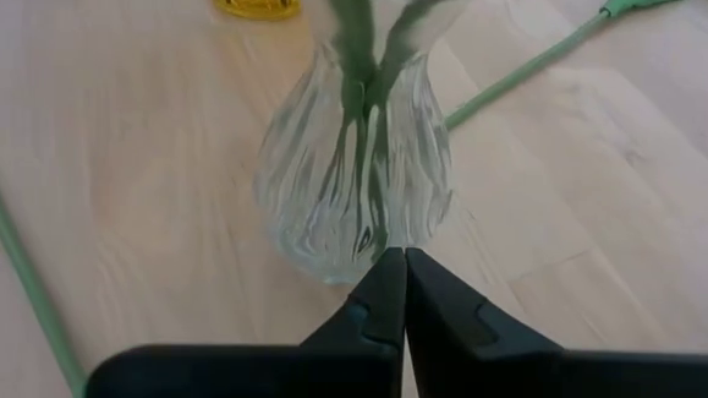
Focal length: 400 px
What depth does the camera see the spot at pixel (x=38, y=67) at (inches)? I'd estimate 7.5 inches.
the spot at pixel (x=110, y=190) further than 10 inches from cam
Answer yes or no. No
What's the camera depth reading for the spot at pixel (x=76, y=6) (inches)? Maybe 8.6 inches.
How far into the scene is the spot at pixel (x=500, y=192), counting from the camera (inches)? Its depth is about 6.8 inches.
Going by depth from the camera, is the spot at pixel (x=686, y=5) the nearer one relative to the spot at pixel (x=171, y=163)? Answer yes or no. No
The spot at pixel (x=500, y=192) to the spot at pixel (x=671, y=147), how far (inches)? That's roughly 4.2 inches.
How far away from the viewer does the spot at pixel (x=671, y=147) sit (inches)? The depth is 7.7 inches.
